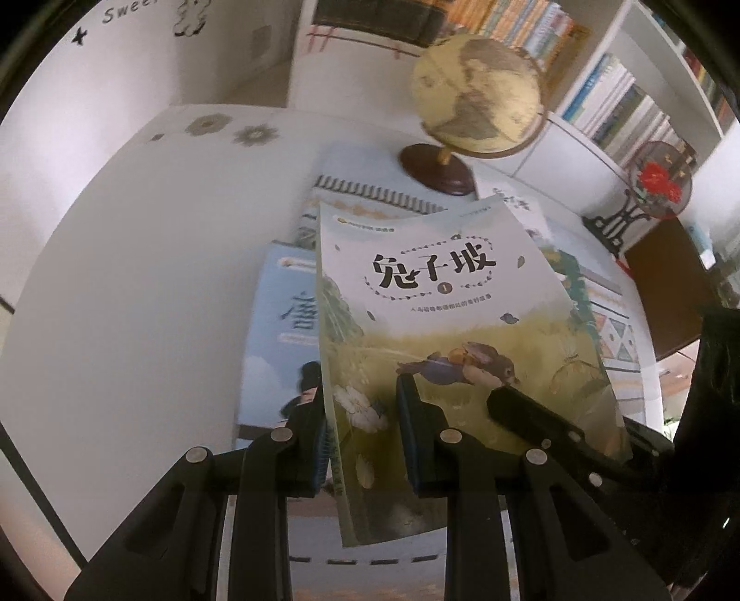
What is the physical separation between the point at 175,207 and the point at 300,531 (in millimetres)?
384

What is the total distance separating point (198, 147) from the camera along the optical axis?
13.68 inches

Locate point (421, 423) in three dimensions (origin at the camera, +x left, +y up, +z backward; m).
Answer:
(-0.018, -0.038, -0.088)

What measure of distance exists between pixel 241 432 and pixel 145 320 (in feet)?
0.537

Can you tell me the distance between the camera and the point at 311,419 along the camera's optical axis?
0.295 ft

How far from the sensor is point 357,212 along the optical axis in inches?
13.67

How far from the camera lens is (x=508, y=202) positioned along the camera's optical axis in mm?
455

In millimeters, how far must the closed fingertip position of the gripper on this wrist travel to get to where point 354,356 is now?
14

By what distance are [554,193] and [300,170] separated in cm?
57.9

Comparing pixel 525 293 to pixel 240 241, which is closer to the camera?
pixel 525 293

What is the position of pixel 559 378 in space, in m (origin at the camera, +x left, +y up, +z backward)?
(-0.105, -0.039, -0.127)

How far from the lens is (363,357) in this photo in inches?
5.23

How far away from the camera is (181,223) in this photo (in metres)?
0.281

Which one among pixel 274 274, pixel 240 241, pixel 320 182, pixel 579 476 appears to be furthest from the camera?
pixel 320 182

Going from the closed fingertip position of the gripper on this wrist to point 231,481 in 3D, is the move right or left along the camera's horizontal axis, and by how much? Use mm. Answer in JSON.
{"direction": "left", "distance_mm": 38}

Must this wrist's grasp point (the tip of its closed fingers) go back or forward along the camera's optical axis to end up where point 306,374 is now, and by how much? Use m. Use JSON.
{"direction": "forward", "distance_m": 0.068}

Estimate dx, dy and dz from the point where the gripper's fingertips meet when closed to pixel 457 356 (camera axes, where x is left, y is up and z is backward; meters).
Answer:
(-0.049, 0.008, -0.018)

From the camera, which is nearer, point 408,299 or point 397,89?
point 408,299

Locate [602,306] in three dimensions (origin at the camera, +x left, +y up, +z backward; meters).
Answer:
(-0.464, 0.004, -0.422)

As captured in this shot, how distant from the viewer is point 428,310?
0.537ft

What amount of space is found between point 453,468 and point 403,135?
56.2cm

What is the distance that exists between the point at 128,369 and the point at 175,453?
9.4cm

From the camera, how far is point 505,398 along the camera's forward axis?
125 millimetres

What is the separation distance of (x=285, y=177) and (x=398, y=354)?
318 mm

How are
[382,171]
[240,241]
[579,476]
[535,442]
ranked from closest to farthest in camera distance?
[579,476] < [535,442] < [240,241] < [382,171]

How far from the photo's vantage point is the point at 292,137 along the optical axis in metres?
0.400

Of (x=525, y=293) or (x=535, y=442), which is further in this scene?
(x=525, y=293)
